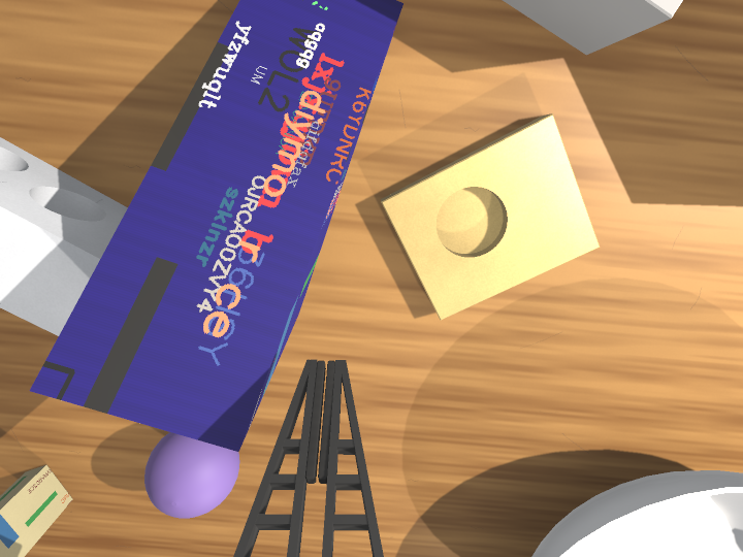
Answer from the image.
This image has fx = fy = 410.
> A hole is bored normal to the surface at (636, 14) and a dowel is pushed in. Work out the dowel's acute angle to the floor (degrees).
0
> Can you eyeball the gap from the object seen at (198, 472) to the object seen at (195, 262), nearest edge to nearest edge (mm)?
65
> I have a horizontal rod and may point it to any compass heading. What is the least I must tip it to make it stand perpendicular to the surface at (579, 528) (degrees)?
23
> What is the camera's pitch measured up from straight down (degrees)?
18
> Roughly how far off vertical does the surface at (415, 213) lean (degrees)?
90
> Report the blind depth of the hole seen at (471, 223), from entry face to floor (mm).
6
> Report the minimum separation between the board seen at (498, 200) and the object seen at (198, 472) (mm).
119
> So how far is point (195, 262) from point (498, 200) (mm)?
126
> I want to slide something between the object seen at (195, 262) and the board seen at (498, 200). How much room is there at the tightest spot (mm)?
18
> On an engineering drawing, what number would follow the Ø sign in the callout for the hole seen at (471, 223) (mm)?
31
